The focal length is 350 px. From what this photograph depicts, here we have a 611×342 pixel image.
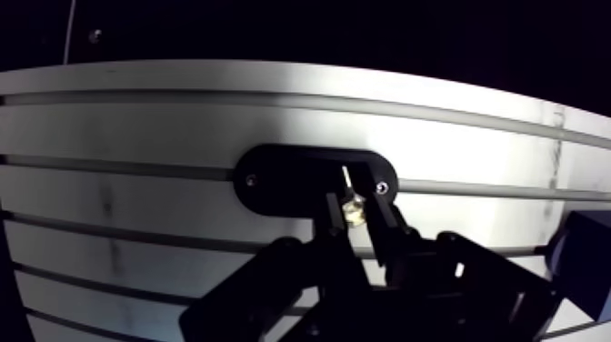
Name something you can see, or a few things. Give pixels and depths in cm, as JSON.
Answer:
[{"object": "small screw", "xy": [253, 179], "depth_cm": 21.4}, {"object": "black oval plate", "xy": [291, 177], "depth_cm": 21.4}]

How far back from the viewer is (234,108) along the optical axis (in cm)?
21.6

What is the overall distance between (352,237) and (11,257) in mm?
302

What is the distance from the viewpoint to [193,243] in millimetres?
238

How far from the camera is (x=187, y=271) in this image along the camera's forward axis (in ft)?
0.782

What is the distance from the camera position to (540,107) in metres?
0.215

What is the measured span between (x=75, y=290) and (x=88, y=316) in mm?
26

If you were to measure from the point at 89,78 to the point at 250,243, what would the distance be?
16.5cm

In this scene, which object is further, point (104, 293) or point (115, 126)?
point (104, 293)

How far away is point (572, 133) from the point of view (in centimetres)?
22.4

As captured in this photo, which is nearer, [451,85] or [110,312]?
[451,85]

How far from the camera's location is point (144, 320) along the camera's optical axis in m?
0.248

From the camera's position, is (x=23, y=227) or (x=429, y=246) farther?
(x=23, y=227)

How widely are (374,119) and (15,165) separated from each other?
11.17 inches

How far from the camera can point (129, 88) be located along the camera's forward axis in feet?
0.698

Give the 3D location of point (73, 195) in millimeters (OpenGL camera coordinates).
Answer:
(-166, -16, -226)

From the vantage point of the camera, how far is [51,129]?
217mm

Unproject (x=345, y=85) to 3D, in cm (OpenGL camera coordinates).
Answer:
(3.4, 5.6, -21.4)
